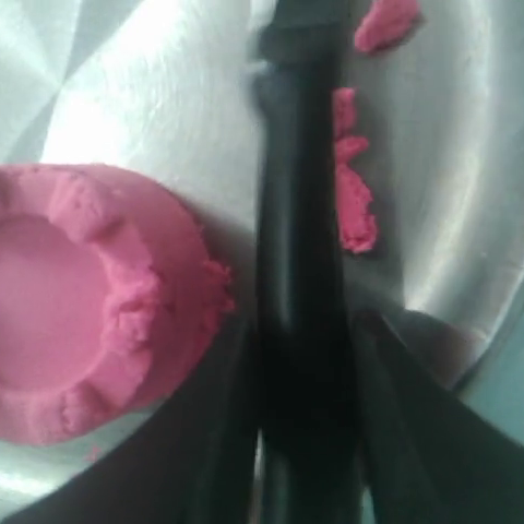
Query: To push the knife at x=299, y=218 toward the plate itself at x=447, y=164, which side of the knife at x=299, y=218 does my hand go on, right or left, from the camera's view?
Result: left
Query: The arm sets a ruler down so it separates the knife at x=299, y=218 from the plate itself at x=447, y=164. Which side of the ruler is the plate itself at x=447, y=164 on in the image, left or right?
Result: right
